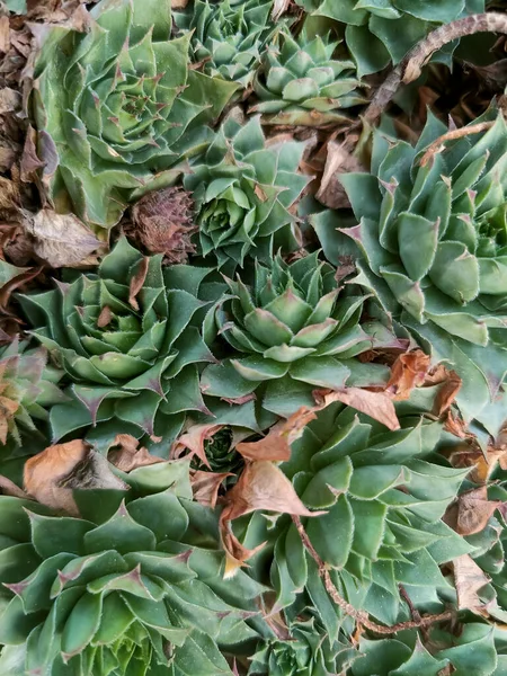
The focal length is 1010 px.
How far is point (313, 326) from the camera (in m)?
0.305
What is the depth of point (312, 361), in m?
0.316
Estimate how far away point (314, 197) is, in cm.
34.8
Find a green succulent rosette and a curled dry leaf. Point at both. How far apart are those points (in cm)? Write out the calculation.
Green succulent rosette: pixel (365, 516), depth ≈ 31.2 cm
Curled dry leaf: pixel (67, 474), depth ≈ 30.4 cm
Offset across the image ≈ 9.2 cm
Depth offset = 31.2 − 30.4 = 0.8 cm
Distance = √(offset across the image² + depth offset²) = √(9.2² + 0.8²) = 9.2 cm
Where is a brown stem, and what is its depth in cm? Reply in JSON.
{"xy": [349, 607], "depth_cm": 31.5}
